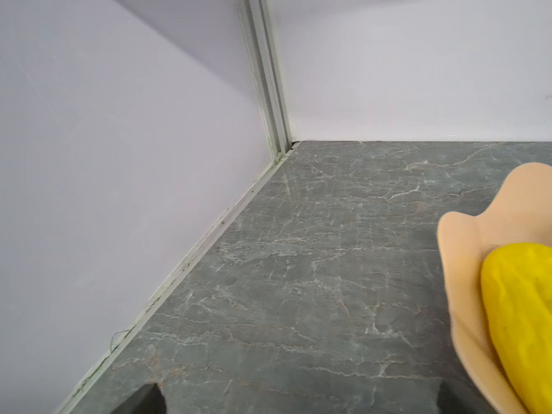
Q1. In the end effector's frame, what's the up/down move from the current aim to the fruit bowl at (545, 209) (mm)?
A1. Up by 12 mm.

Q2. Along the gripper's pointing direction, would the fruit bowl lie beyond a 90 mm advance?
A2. Yep.

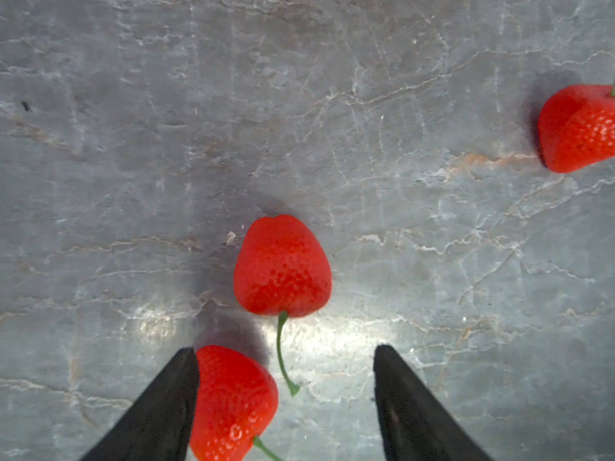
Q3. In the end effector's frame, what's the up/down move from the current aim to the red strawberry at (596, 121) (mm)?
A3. Up by 59 mm.

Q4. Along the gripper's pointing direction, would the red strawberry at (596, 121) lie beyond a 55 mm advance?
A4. Yep.

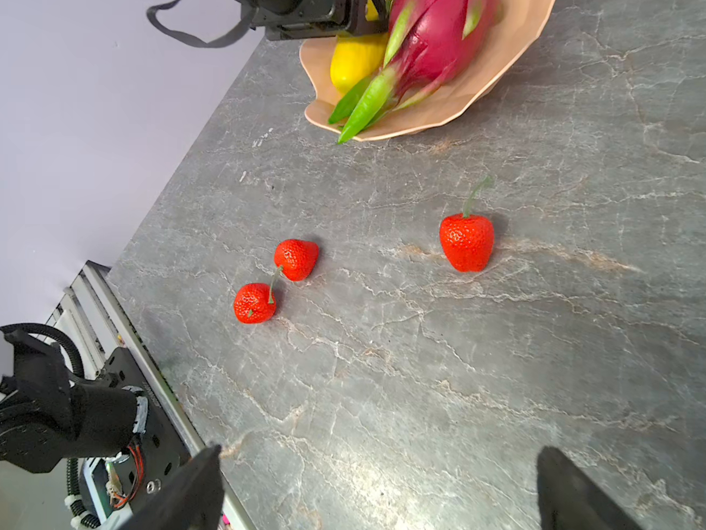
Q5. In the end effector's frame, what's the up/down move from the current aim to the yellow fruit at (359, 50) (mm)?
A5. Up by 97 mm.

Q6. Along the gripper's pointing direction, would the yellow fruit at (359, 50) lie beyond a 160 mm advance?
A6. Yep.

